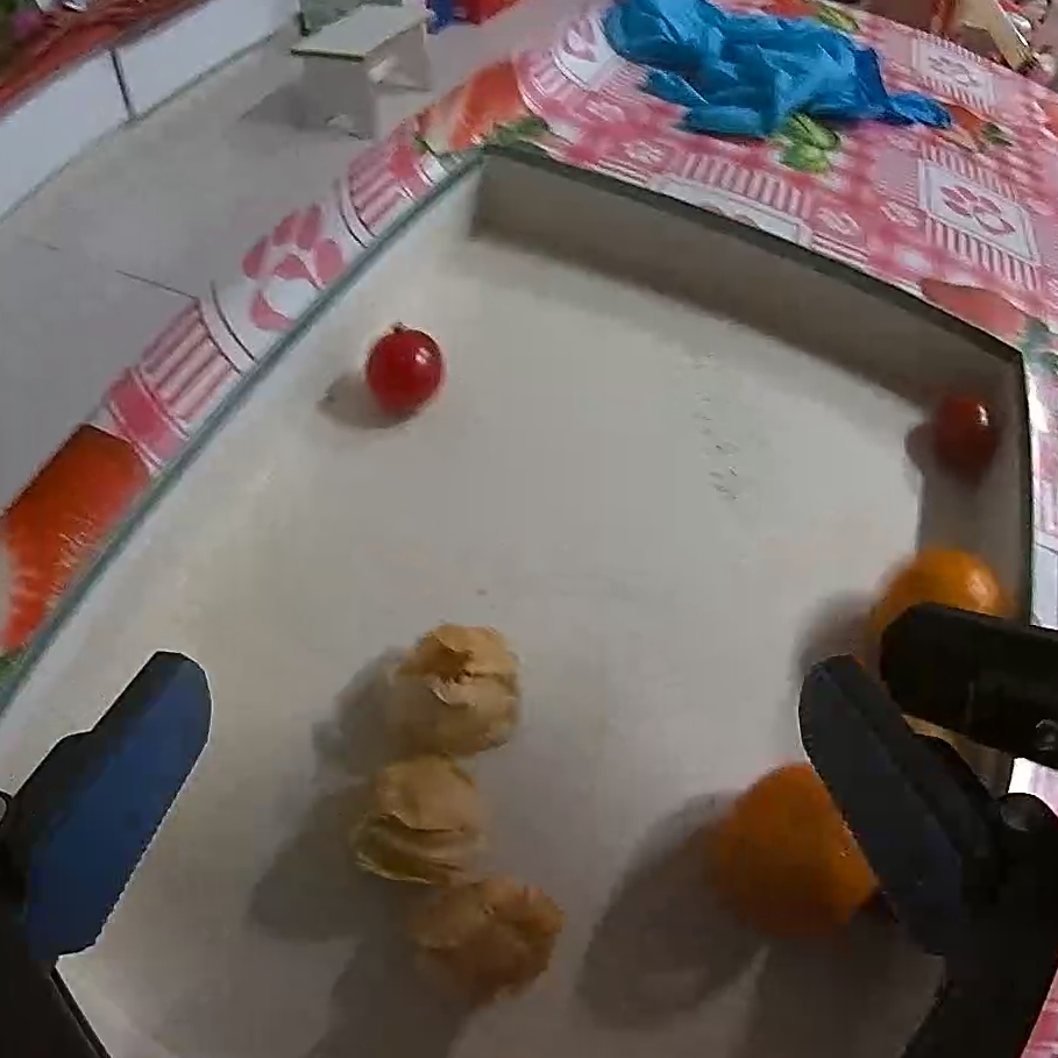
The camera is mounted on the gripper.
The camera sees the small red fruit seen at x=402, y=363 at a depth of 20.0 centimeters.
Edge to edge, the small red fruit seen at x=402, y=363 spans 2.4 centimeters.
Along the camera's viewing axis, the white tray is 20.3 centimeters out.
